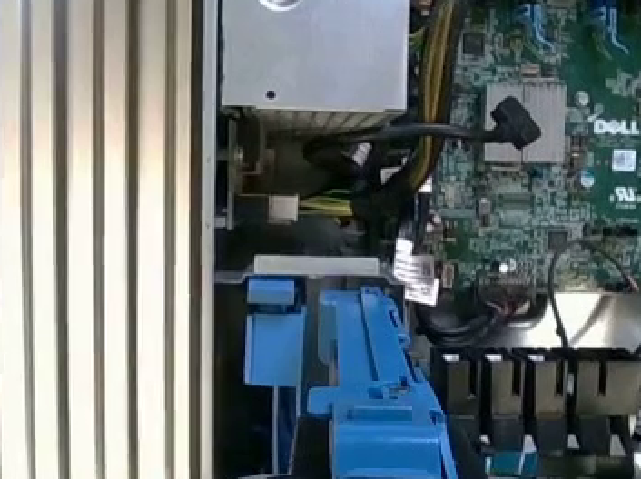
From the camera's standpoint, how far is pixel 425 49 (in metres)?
0.308

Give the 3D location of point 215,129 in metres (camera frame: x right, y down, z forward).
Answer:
(-0.035, -0.037, 0.242)

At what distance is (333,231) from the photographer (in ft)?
1.201

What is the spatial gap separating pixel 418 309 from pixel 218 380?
0.160m

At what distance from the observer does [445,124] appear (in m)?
0.307

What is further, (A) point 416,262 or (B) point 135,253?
(B) point 135,253

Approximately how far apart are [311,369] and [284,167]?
148 mm

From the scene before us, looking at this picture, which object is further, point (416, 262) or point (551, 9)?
point (551, 9)

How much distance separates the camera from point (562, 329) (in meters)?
0.408

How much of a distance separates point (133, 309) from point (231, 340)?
16.6cm

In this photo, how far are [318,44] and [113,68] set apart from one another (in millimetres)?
204

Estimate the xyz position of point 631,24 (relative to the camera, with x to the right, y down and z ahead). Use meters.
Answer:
(0.172, -0.119, 0.394)

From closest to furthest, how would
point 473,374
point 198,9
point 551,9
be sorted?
1. point 198,9
2. point 473,374
3. point 551,9

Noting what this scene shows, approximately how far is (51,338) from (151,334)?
5.8cm

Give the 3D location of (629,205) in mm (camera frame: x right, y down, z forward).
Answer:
(176, -19, 404)

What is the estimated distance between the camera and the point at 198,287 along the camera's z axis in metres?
0.241

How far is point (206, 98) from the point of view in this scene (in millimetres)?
236

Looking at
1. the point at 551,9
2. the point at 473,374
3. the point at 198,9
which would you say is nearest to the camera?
the point at 198,9

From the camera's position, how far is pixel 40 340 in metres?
0.416

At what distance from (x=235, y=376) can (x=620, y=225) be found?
245 millimetres

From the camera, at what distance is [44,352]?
41.7 cm

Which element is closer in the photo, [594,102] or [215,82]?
[215,82]

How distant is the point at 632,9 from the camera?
0.390 meters
